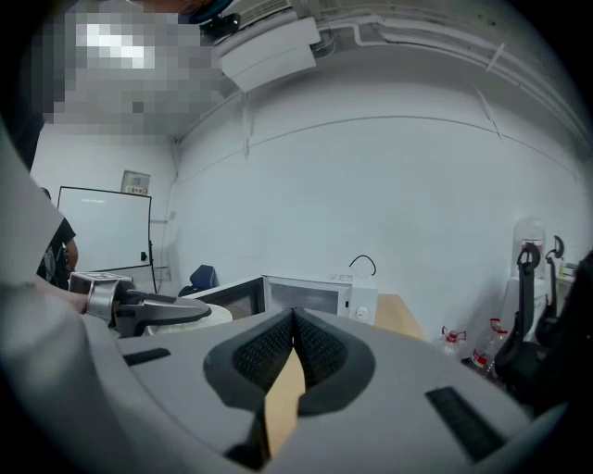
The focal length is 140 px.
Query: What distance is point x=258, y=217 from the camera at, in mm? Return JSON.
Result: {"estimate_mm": 1196}
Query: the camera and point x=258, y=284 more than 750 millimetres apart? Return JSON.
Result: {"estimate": false}
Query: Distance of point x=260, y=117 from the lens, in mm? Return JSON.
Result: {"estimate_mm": 1208}
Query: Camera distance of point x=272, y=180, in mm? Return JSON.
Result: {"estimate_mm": 1140}
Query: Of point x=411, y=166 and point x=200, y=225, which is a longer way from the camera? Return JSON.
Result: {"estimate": "point x=200, y=225"}
